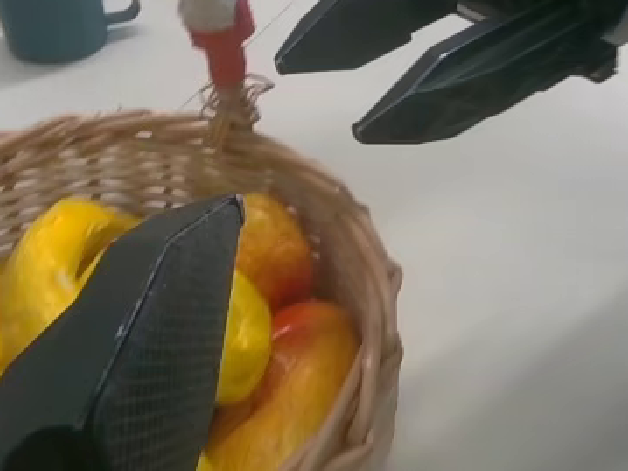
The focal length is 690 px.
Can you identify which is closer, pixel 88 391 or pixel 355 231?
pixel 88 391

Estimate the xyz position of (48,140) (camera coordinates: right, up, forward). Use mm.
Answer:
(-111, 40, 301)

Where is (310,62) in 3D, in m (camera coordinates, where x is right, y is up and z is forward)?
(-0.001, 0.055, 0.216)

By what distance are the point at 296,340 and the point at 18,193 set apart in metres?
0.139

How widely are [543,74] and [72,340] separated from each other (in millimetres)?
153

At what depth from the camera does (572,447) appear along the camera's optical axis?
28.4cm

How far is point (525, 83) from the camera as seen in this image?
0.179 meters

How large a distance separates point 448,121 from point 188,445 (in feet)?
0.383

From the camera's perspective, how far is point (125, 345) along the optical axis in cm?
6.6

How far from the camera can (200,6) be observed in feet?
0.715

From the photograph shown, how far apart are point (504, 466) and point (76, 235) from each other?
18.9 centimetres

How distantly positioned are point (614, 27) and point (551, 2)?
2.3 cm

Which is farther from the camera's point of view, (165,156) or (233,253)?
(165,156)

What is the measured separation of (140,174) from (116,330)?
264 mm

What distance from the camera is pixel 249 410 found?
241 millimetres

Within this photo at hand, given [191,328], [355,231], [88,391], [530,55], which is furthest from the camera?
[355,231]

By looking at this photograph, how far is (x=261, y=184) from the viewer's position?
0.289m

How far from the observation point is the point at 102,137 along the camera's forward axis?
0.309 m

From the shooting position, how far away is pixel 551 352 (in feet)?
1.050

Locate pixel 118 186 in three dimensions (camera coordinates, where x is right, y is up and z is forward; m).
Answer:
(-0.087, 0.023, 0.322)

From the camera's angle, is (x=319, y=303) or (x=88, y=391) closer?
(x=88, y=391)

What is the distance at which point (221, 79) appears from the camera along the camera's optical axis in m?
0.249

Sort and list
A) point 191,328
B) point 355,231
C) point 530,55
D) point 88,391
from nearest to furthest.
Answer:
point 88,391
point 191,328
point 530,55
point 355,231
